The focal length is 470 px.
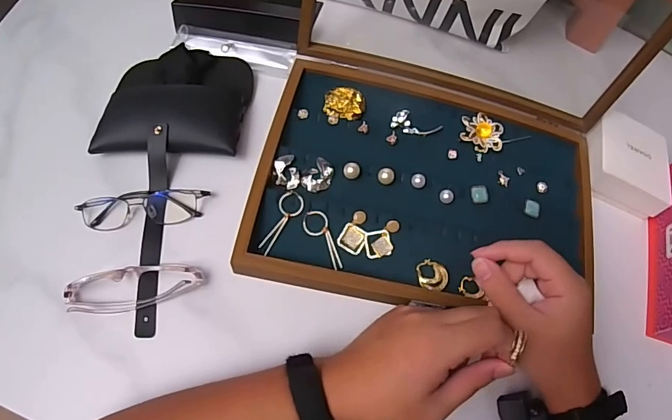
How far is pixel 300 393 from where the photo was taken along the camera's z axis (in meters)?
0.31

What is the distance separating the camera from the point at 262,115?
0.49 m

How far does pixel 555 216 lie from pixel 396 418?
27.9 centimetres

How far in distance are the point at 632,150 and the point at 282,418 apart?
1.574 ft

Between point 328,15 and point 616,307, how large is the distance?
49.5 cm

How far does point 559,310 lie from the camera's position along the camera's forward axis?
1.023 ft

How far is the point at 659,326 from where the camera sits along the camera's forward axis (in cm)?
40.4

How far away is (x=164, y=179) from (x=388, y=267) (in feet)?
0.78

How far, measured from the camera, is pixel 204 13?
52.9cm

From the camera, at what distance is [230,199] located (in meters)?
0.45

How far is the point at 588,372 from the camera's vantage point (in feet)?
1.04

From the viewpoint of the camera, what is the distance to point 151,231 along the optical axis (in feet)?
1.41

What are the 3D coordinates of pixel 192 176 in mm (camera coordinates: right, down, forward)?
(-145, -37, 455)

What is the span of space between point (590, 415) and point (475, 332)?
13.7 centimetres

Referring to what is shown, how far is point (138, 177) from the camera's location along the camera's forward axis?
1.438ft

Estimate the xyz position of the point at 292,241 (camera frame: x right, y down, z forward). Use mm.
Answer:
(-40, 28, 421)

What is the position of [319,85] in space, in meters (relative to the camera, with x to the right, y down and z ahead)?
(-0.021, -0.136, 0.494)

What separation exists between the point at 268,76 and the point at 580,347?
0.42 meters
